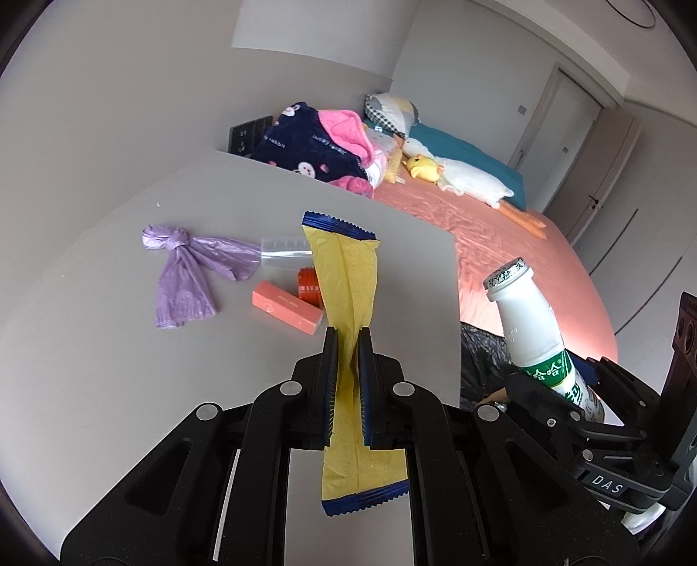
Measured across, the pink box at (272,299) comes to 2.5 cm.
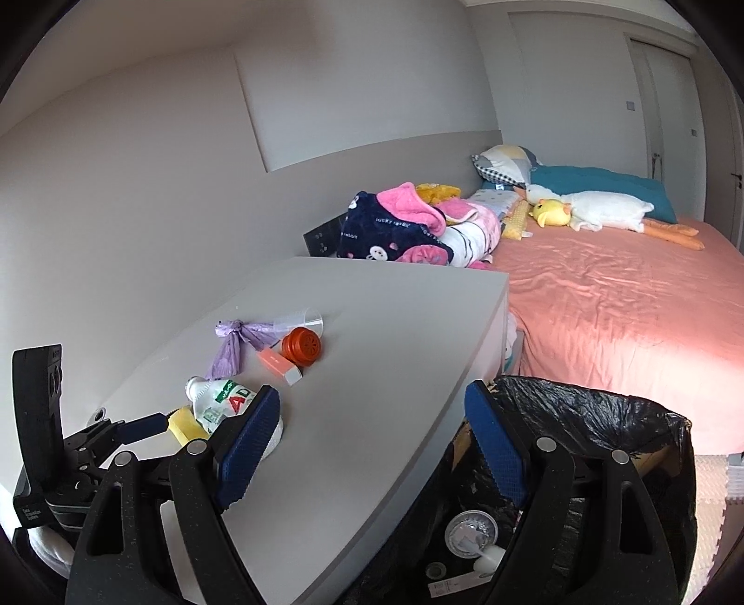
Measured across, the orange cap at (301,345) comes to 4.2 cm.
